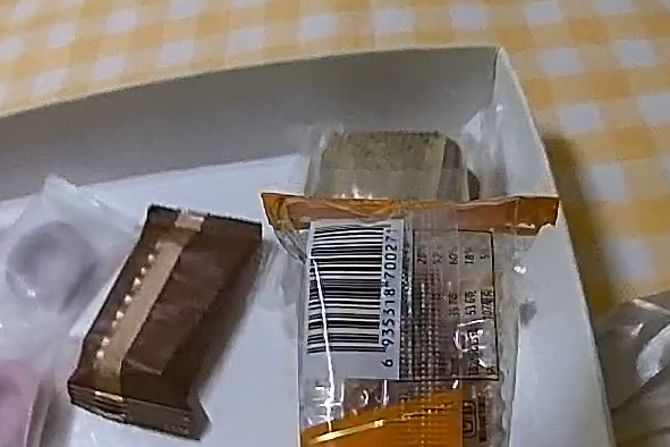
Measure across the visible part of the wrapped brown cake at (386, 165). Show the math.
True span: about 5.6 cm
Edge pixels: (310, 165), (464, 165)
Span in pixels = 464 - 310 = 154 px
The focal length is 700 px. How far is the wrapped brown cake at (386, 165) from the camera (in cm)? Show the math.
Distance = focal length * true span / span in pixels = 700 * 5.6 / 154 = 25.5 cm
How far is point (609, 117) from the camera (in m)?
0.293
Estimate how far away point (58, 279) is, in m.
0.266
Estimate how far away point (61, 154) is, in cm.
28.1
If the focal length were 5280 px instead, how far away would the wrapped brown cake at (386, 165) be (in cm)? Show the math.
Distance = focal length * true span / span in pixels = 5280 * 5.6 / 154 = 192.0 cm
